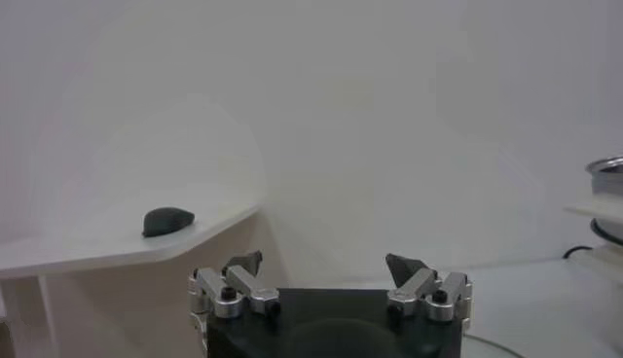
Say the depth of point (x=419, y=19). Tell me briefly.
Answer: Estimated at 631mm.
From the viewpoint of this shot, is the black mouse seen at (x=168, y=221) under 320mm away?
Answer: No.
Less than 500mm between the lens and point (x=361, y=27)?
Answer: No.
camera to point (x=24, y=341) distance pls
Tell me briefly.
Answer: Approximately 800mm.
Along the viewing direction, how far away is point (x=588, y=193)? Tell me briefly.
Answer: 631mm, roughly.
